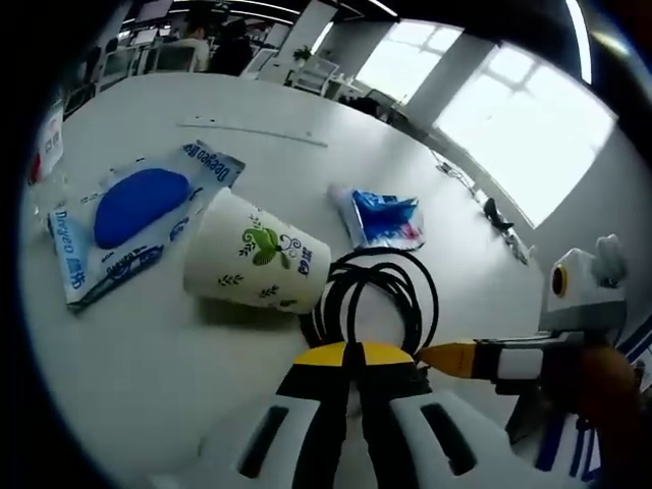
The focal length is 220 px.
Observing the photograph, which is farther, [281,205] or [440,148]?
[440,148]

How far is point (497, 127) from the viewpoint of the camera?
1.611 m

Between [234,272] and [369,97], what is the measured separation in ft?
9.449

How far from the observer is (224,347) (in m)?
0.113

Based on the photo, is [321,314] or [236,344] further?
[321,314]

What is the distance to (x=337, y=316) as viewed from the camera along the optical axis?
16.1 cm

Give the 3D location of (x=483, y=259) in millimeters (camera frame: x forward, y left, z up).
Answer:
(444, -326, -19)

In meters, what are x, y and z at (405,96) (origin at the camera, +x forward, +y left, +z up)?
(2.500, -0.868, 2.282)

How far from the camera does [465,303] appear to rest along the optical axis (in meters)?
0.283

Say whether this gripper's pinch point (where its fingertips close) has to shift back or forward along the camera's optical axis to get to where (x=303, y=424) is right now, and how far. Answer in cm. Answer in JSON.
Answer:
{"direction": "back", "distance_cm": 7.8}

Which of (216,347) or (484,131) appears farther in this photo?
(484,131)

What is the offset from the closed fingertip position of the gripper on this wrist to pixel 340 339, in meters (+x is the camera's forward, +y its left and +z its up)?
(0.026, 0.002, -0.015)

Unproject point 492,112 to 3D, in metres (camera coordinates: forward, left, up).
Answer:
(1.602, -1.603, 1.527)

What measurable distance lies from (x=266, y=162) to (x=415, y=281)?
0.249 metres

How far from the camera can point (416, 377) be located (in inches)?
2.72

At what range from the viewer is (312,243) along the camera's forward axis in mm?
132

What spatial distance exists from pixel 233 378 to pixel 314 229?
0.161 metres

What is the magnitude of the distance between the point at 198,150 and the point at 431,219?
41.1cm

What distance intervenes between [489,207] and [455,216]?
0.506 metres

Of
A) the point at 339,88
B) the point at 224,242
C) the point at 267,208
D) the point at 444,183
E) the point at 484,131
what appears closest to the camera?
the point at 224,242

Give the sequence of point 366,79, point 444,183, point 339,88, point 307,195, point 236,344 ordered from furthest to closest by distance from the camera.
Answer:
point 366,79
point 339,88
point 444,183
point 307,195
point 236,344

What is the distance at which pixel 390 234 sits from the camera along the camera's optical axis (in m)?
0.280

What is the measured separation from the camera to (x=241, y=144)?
0.861ft

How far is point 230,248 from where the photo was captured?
9.6 centimetres

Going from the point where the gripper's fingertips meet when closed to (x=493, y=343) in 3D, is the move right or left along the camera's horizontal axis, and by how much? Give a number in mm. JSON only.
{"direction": "right", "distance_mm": 103}

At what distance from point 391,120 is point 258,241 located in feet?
9.332

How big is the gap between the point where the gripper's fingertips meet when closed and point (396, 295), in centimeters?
10.4
